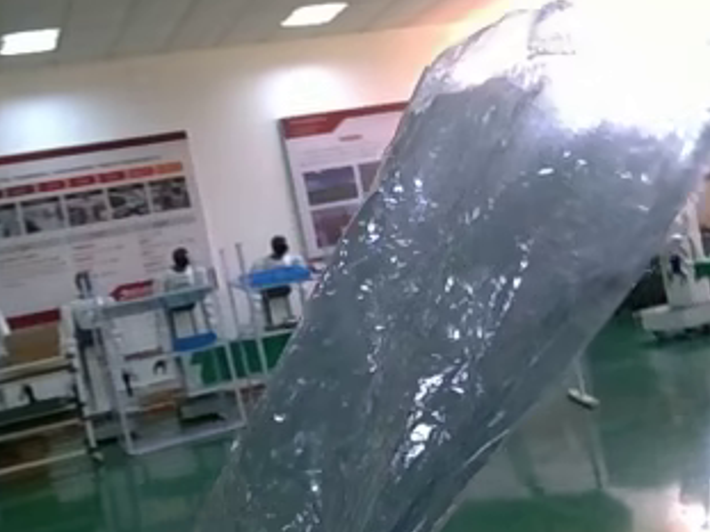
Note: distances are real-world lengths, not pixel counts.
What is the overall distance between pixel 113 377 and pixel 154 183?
83.27 inches

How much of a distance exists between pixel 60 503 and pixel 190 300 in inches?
74.74

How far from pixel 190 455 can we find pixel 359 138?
361.1 cm

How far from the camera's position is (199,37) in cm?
766.2

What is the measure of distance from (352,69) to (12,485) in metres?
4.787

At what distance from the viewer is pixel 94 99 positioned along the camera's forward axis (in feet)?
24.780

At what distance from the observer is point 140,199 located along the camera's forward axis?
750.5 cm

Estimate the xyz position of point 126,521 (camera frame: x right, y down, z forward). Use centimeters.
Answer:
(-113.1, 126.8, 432.4)

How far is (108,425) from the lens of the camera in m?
6.160

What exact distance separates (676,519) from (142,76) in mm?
6014

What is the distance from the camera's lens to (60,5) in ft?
21.032

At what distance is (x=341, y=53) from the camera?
8.417 meters

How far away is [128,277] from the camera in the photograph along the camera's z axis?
7.344m

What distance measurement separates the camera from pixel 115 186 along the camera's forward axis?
24.488 feet

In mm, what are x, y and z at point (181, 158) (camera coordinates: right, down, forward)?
(-1505, -924, 7699)

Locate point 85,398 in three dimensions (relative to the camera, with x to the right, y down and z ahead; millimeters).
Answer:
(-1853, 911, 6012)

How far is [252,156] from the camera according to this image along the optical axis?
7.925 metres
